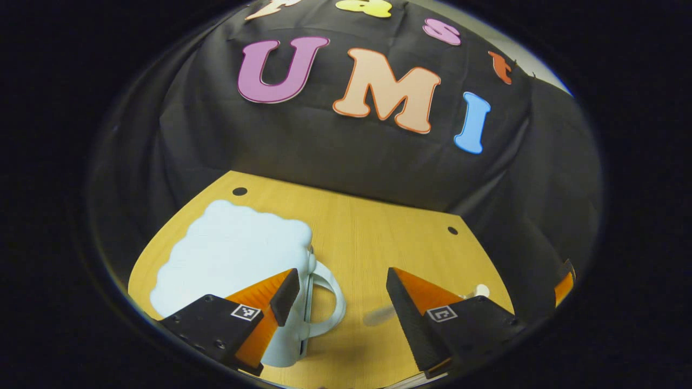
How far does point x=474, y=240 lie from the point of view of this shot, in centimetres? 58
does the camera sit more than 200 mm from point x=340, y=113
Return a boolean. True
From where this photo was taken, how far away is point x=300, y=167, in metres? 0.59
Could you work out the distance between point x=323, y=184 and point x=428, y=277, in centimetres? 49
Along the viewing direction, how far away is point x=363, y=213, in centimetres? 57
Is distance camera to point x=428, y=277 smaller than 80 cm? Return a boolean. True
